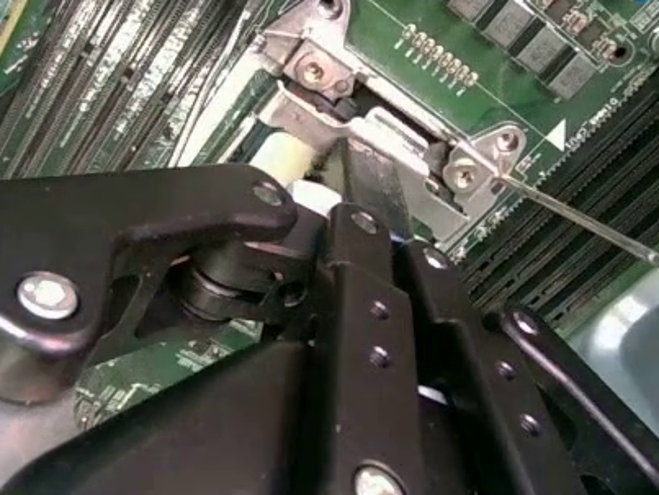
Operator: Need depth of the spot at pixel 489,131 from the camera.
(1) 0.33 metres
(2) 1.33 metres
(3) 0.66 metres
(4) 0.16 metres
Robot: 4
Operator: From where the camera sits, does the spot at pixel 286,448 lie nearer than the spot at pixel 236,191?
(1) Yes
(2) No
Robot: 1
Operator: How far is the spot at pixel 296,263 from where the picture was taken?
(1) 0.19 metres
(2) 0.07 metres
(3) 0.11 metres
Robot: 3
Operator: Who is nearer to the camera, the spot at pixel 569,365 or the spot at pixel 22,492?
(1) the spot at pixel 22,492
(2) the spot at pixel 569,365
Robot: 1
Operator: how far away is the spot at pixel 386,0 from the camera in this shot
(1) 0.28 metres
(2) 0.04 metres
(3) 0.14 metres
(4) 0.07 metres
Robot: 3
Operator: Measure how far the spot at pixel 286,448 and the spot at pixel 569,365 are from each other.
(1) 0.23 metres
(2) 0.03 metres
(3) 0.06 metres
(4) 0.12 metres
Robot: 3
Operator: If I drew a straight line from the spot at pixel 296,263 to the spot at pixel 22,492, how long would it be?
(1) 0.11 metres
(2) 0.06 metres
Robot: 2
